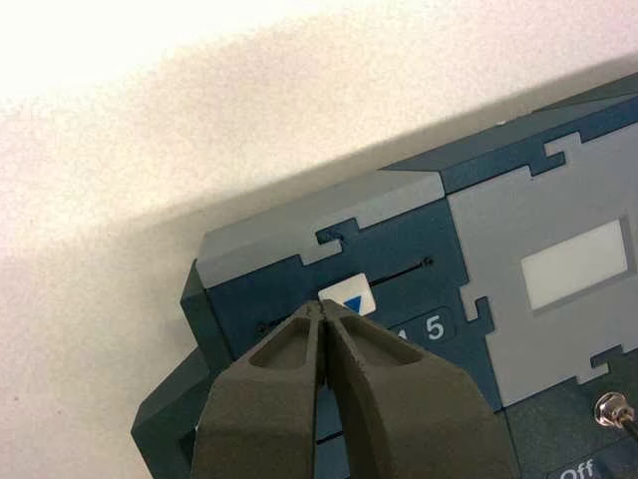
Looking at this photo, what's the depth of the surface at (371, 364)? A rough figure will do. Reply in plain English. The camera is separated from the surface at (371, 364) by 91 millimetres.
Report the depth value at the surface at (174, 290). A rough figure will do. Reply in plain English. In camera coordinates, the surface at (174, 290) has a depth of 238 millimetres.
dist the surface at (348, 60) to the surface at (174, 290)? A rough figure will do. Reply in plain English. The surface at (348, 60) and the surface at (174, 290) are 160 millimetres apart.
What is the direct line distance between the surface at (60, 263) and the surface at (371, 364)? A rough figure will do. Reply in plain English. The distance of the surface at (60, 263) from the surface at (371, 364) is about 200 millimetres.
